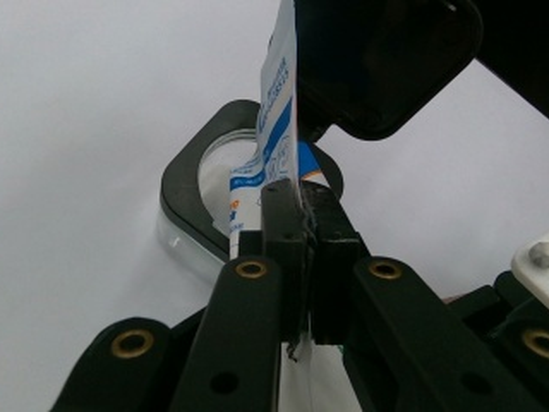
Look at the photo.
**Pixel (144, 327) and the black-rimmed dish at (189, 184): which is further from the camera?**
The black-rimmed dish at (189, 184)

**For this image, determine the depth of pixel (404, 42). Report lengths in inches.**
6.0 inches

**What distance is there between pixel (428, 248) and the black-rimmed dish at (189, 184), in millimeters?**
209 millimeters

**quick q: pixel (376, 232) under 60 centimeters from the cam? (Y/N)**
Y

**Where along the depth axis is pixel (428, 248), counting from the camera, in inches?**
11.6 inches

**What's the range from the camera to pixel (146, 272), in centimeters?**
22.1 centimeters

